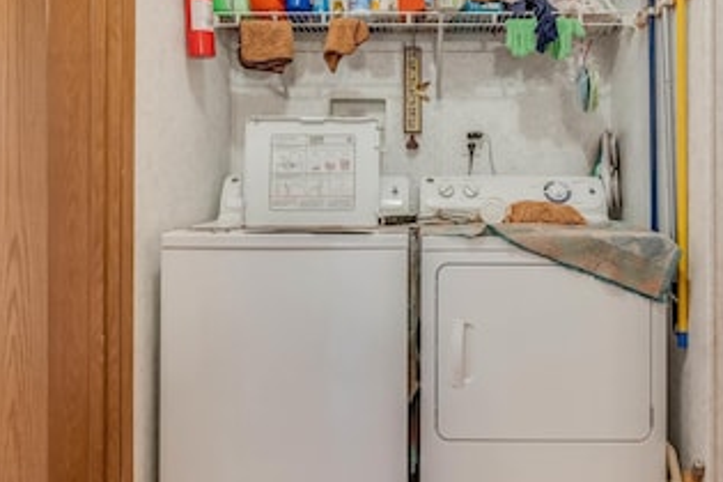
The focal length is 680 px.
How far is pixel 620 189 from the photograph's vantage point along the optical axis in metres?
2.49

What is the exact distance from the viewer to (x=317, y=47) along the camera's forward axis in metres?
2.66

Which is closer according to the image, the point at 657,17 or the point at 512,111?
the point at 657,17

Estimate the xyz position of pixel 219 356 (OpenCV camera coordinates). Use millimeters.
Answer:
(-388, 314, 1960)

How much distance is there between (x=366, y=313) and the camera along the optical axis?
1932mm

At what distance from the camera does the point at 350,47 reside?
2.31 m

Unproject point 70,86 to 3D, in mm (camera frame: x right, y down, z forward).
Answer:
(-723, -394, 1729)

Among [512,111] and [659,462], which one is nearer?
[659,462]

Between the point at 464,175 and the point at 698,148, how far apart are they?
0.97 m

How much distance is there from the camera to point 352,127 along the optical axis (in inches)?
78.4

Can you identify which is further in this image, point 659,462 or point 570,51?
point 570,51

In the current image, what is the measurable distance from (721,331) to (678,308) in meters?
0.16

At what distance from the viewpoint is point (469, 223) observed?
2.13 m

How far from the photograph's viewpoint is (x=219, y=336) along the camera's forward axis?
196 cm

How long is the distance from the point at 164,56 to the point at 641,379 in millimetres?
1669

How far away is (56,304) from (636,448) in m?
1.60

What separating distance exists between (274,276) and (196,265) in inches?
8.7

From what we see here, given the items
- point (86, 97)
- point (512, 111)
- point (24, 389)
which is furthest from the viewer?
point (512, 111)

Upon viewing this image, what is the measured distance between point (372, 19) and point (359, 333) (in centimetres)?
119

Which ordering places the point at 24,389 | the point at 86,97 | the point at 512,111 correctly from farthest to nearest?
the point at 512,111 → the point at 24,389 → the point at 86,97

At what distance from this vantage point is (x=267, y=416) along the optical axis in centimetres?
196

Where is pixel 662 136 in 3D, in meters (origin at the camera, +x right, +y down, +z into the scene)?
(0.96, -0.34, 2.07)

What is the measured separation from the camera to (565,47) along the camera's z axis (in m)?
2.27
